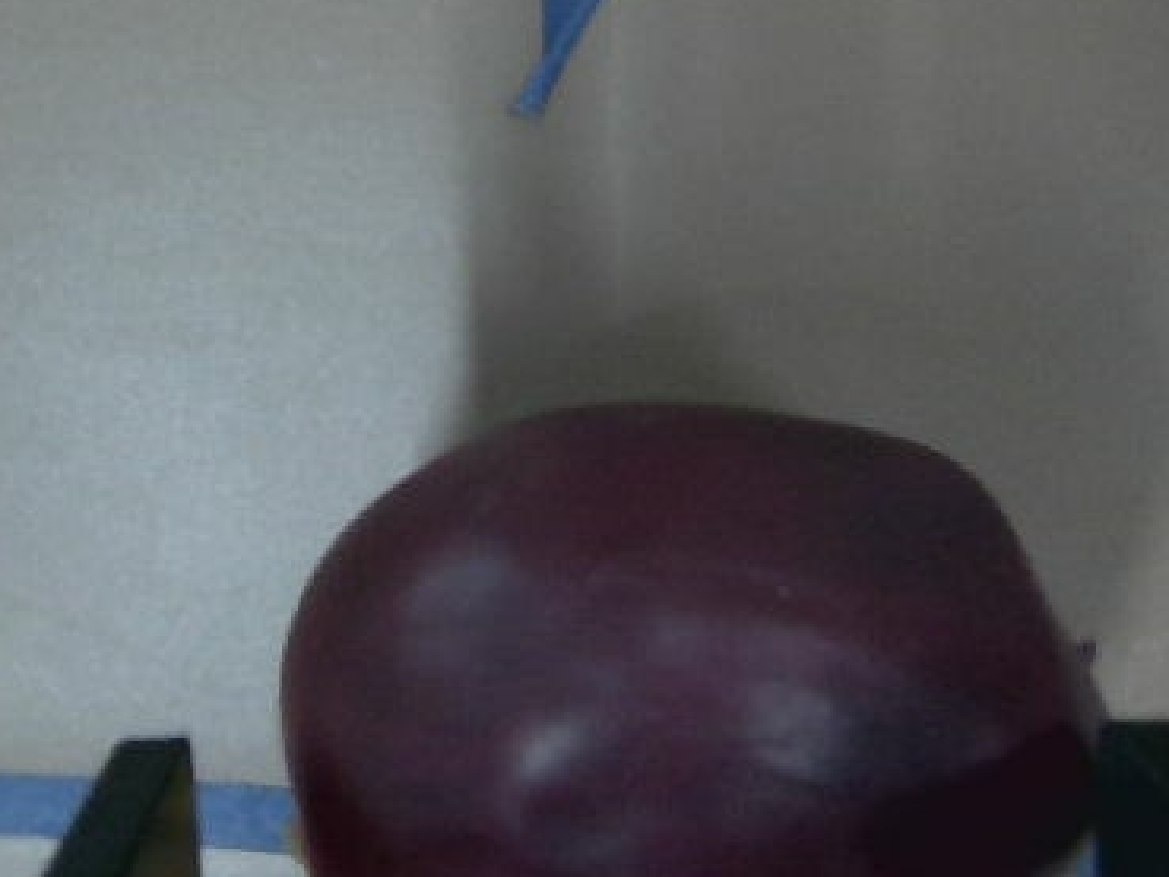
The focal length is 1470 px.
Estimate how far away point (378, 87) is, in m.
0.19
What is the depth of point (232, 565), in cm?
20.1
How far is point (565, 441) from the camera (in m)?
0.16
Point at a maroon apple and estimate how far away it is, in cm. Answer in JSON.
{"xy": [679, 698], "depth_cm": 14.0}
